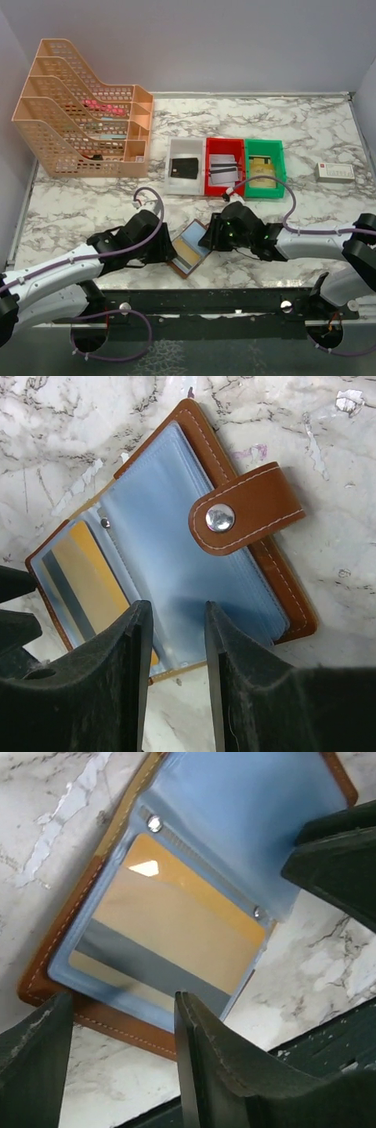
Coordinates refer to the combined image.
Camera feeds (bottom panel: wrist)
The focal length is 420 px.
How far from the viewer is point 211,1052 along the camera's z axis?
91 millimetres

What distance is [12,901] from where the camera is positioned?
0.455 feet

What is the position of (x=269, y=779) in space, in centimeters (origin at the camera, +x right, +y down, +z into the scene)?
(3.3, -6.5, 17.4)

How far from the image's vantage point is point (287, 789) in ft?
0.59

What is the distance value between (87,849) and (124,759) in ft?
0.11

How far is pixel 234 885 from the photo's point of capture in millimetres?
181

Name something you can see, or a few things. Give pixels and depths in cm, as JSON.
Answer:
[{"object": "gold-yellow credit card", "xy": [181, 929], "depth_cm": 16.9}, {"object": "open card holder", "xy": [51, 982], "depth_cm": 14.4}]

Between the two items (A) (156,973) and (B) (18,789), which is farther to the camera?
(A) (156,973)

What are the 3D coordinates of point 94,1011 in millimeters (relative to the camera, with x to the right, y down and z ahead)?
(-36, 28, 158)

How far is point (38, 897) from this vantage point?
0.472ft

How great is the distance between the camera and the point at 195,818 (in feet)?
0.53

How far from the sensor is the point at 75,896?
14.3cm

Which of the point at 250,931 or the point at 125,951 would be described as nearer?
the point at 125,951

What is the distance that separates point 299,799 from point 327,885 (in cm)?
4.3

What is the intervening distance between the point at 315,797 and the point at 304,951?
0.08m

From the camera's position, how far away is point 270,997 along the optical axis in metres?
0.24

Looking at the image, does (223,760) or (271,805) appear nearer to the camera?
(223,760)

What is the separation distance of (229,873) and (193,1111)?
3.90 inches
